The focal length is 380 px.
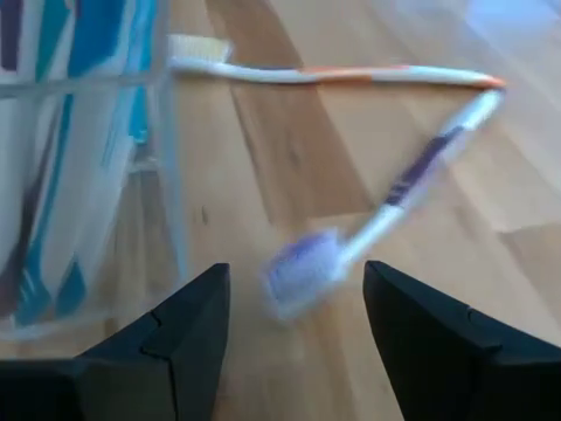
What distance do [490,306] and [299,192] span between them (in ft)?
0.253

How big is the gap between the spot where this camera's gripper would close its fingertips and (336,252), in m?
0.021

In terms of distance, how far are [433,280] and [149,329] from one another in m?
0.102

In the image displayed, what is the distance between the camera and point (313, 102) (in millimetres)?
187

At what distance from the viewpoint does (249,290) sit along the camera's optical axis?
4.77 inches

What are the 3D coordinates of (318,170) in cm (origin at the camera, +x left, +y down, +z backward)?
(-1.6, -1.7, -15.8)

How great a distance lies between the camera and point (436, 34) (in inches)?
9.76

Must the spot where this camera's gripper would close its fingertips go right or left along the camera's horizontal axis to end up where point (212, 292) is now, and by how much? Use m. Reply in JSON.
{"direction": "left", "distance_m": 0.022}

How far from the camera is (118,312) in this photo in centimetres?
11.1

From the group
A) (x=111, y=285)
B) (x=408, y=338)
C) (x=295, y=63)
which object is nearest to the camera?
(x=408, y=338)

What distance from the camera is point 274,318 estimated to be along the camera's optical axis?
0.117 metres

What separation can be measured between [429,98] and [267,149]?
0.098 metres

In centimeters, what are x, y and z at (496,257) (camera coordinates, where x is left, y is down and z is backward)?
(-8.0, 1.8, -14.2)

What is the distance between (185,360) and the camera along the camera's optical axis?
0.063 meters

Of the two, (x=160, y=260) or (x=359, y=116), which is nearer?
(x=160, y=260)

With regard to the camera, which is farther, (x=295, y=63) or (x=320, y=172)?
(x=295, y=63)

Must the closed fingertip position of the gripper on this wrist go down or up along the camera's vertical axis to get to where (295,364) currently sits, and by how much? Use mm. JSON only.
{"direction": "down", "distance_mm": 26}

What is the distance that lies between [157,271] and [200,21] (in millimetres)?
166

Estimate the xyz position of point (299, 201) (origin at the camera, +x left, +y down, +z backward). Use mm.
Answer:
(-7, -3, -147)

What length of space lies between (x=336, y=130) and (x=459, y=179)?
0.058 m

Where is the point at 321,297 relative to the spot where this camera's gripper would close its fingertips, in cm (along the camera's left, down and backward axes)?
(-0.7, 1.0, -1.4)

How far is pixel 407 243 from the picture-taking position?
0.462 feet

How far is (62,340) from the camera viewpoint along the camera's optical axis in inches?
4.10

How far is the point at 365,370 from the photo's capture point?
0.111m

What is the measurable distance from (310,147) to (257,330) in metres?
0.085

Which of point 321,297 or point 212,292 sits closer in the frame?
point 212,292

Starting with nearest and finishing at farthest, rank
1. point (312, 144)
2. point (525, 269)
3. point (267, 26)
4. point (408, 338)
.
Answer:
point (408, 338)
point (525, 269)
point (312, 144)
point (267, 26)
